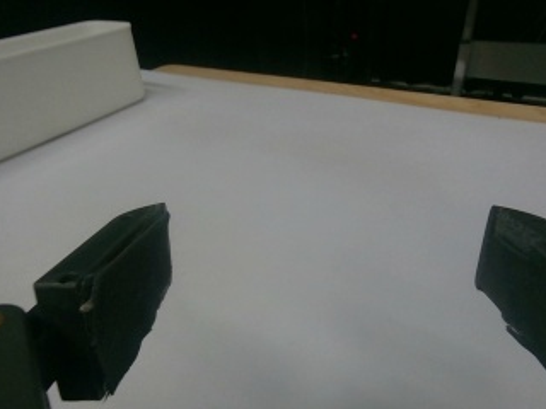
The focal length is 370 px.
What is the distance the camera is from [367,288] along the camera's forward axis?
216 millimetres

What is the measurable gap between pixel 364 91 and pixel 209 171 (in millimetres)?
293

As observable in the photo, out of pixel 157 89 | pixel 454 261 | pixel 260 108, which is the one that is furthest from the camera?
pixel 157 89

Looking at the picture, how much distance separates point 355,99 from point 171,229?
288 mm

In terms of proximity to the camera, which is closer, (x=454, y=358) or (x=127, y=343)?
(x=127, y=343)

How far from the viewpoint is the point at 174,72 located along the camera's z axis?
0.67 metres

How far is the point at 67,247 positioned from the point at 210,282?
4.63 inches

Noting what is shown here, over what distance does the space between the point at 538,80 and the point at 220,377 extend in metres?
1.88

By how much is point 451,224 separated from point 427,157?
0.305 feet

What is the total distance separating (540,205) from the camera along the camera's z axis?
0.26 metres

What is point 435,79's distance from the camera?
177.5 cm

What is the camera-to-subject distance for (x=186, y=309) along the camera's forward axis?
217 millimetres

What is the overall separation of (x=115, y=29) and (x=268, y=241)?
35.1 centimetres

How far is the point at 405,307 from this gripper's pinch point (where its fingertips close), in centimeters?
12.0

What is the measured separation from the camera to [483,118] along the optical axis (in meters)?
0.38

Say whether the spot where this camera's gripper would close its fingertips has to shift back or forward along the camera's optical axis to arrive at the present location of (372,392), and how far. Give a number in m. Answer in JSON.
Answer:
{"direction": "forward", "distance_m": 0.056}

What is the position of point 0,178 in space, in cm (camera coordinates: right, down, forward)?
(-26.4, -2.6, 36.7)

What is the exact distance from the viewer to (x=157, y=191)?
32.2 centimetres

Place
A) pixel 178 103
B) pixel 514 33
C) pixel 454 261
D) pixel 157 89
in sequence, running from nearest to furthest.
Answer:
pixel 454 261
pixel 178 103
pixel 157 89
pixel 514 33

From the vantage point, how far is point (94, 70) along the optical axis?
439 millimetres

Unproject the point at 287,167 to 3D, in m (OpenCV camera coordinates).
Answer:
(0.013, -0.033, 0.334)

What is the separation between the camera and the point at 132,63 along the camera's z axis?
0.48 m

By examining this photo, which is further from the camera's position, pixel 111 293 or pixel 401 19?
pixel 401 19

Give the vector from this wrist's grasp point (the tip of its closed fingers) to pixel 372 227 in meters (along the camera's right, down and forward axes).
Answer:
(0.058, 0.010, 0.147)

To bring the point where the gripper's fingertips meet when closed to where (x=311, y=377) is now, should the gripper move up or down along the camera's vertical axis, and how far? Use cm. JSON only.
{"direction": "down", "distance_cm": 7.7}

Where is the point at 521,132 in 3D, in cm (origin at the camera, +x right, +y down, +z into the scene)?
(24.2, -7.1, 35.0)

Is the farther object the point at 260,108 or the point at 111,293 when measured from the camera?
the point at 260,108
